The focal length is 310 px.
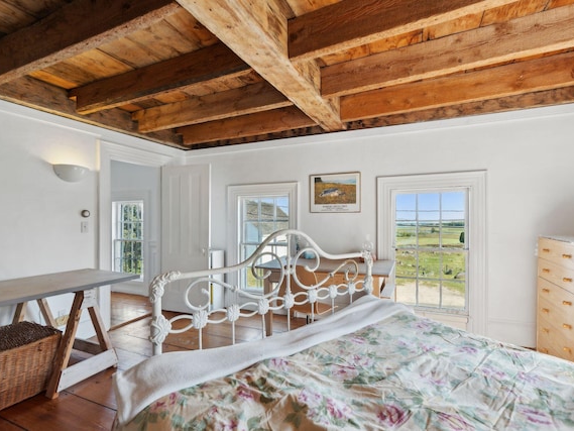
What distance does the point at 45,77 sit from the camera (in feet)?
8.97

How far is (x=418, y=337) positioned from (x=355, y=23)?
1.69 meters

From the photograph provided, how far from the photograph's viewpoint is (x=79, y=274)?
2.80m

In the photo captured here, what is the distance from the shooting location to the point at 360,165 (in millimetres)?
3623

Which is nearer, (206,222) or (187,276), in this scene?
(187,276)

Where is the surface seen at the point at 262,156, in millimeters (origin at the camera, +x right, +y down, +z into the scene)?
(-324, -796, 4167)

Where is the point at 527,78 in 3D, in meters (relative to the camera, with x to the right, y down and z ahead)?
(1.89, -1.08, 2.34)

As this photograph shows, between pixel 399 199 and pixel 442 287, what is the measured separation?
1.07 meters

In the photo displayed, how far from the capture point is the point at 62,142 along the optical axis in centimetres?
314

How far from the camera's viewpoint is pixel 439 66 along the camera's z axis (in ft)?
6.66

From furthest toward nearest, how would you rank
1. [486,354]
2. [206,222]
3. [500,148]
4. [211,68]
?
[206,222] > [500,148] > [211,68] > [486,354]

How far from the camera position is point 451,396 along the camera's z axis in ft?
3.43

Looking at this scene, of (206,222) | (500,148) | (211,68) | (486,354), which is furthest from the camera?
(206,222)

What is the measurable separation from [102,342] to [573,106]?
475 centimetres

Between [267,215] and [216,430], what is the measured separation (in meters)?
3.43

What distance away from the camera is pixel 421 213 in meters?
3.40

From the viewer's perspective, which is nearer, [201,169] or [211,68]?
[211,68]

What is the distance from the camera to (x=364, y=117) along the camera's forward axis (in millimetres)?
2982

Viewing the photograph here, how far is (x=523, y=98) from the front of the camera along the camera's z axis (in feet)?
9.34

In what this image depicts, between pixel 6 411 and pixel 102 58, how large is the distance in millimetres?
2581

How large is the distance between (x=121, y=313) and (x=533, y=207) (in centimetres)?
509

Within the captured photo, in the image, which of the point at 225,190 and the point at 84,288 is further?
the point at 225,190

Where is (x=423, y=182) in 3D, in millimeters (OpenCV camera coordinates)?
(1500, -366, 3302)
